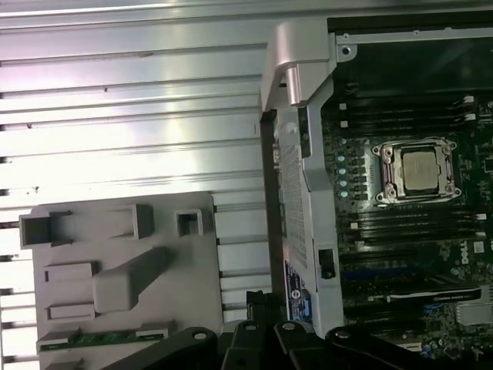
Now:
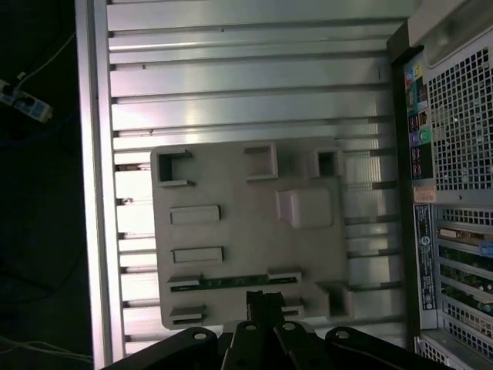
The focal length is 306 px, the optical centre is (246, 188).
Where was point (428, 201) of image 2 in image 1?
[288, 261]
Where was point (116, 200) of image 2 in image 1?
[2, 256]
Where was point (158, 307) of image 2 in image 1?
[37, 362]
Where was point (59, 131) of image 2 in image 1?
hidden
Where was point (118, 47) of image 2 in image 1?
[6, 108]
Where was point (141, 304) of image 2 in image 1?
[25, 358]
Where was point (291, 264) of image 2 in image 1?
[166, 318]
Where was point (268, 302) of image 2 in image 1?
on the gripper
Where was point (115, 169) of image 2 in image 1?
[1, 227]
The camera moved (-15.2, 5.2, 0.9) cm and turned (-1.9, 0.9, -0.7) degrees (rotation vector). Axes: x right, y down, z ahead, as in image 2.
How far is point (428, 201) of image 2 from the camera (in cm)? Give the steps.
Same point in image 1: (288, 261)
Lens distortion: small
With the camera's turn undone = (288, 261) rotated by (1.9, -0.9, 0.7) degrees = (282, 251)
Shift in x = 282 − 428 = -146 px
Pixels from centre = 282 − 246 = 36 px
Depth = (focal length × move right − pixels from centre × move ahead) / shift = (306 × (-15.2) − 36 × 0.9) / (-146) = (-4651.2 − 32.4) / (-146) = -4683.6 / (-146) = 32.1 cm
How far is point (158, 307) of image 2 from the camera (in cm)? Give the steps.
Same point in image 1: (37, 362)
Lens distortion: small
With the camera's turn undone = (37, 362) rotated by (1.9, -0.9, 0.7) degrees = (32, 348)
Shift in x = 32 − 158 = -126 px
Pixels from centre = 32 − 246 = -214 px
Depth = (focal length × move right − pixels from centre × move ahead) / shift = (306 × (-15.2) − (-214) × 0.9) / (-126) = (-4651.2 − (-192.6)) / (-126) = -4458.6 / (-126) = 35.4 cm
